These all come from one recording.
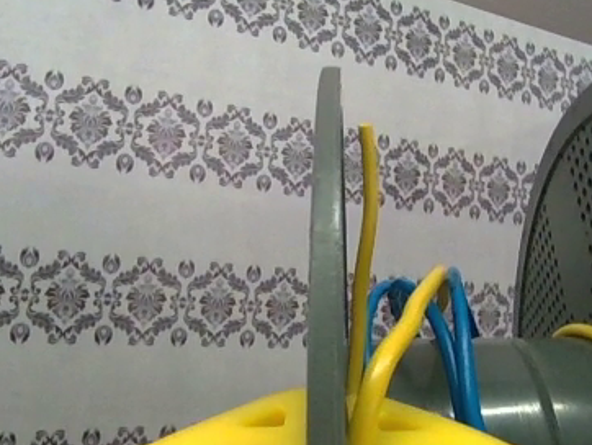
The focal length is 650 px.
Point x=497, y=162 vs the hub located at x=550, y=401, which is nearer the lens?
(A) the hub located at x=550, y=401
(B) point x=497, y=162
A
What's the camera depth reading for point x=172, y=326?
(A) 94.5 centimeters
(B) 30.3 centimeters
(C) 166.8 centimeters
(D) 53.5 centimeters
D
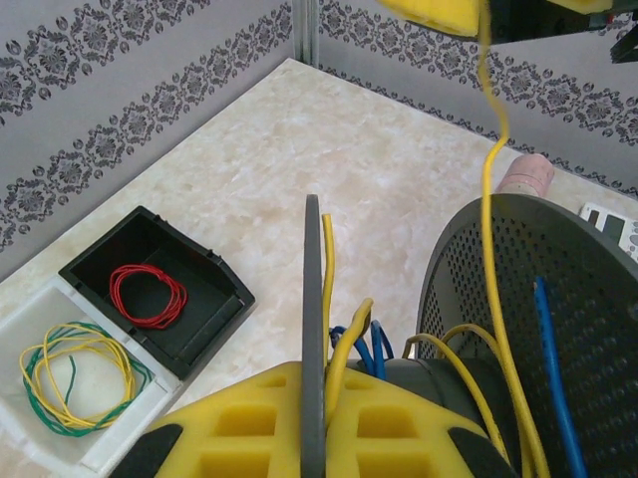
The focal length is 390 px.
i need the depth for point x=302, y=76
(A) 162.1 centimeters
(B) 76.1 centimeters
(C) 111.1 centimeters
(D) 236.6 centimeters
B
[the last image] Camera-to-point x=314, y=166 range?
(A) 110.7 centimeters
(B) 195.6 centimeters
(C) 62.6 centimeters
C
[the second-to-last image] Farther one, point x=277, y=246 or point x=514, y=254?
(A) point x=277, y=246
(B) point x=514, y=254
B
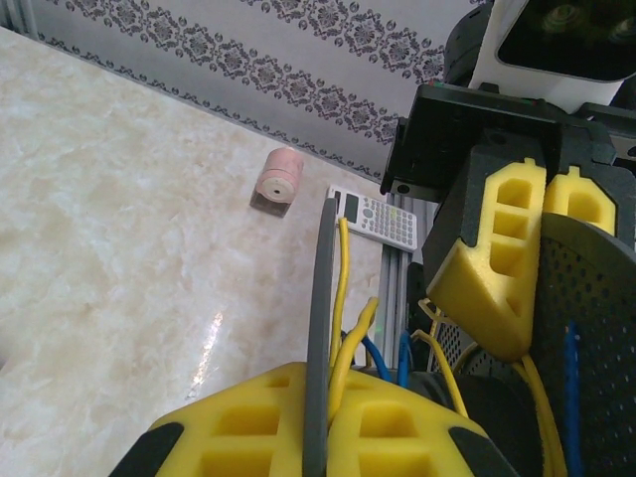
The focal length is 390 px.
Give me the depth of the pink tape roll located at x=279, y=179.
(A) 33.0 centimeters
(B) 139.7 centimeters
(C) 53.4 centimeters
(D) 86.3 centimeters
C
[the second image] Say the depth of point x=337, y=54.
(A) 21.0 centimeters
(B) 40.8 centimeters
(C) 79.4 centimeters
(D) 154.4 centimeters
C
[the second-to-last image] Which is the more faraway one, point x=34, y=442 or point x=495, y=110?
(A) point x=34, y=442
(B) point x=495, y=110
B
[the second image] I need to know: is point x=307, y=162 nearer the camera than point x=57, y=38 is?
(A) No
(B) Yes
A
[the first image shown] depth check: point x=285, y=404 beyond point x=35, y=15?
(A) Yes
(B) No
B
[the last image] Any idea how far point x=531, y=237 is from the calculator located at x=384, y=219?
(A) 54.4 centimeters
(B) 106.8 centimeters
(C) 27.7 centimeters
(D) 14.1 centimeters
A
